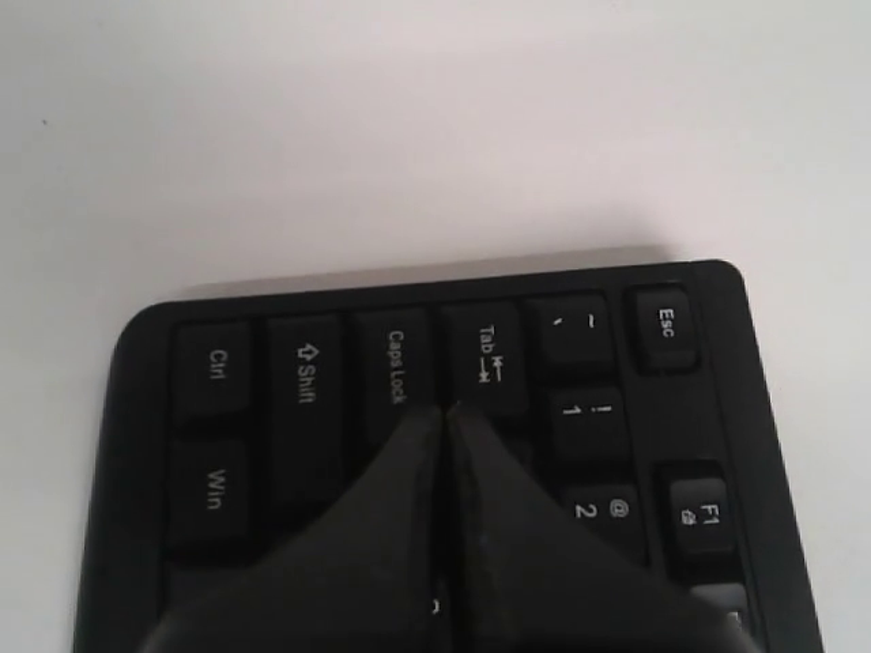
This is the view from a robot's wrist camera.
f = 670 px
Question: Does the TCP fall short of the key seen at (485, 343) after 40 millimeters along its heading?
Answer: no

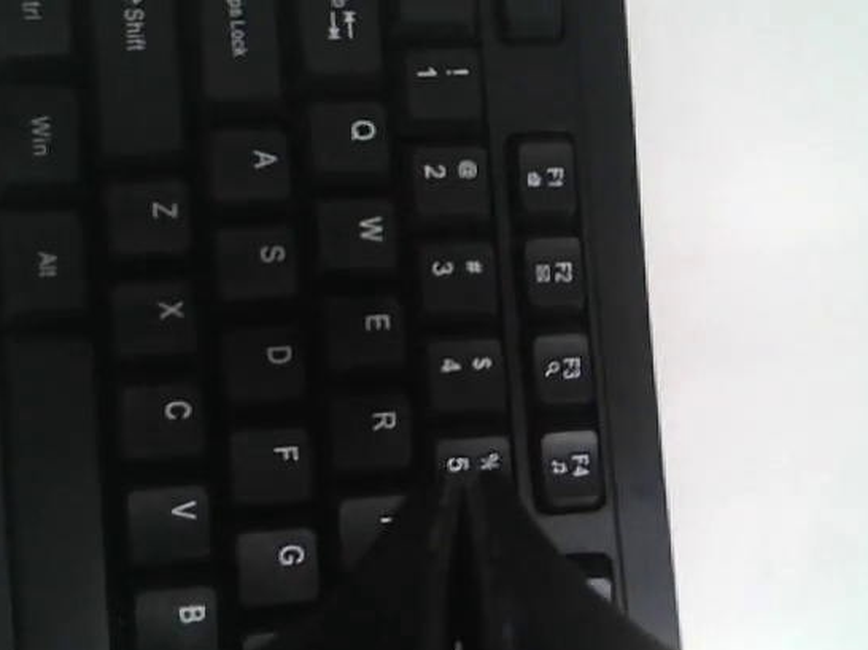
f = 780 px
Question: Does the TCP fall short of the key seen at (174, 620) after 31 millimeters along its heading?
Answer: no

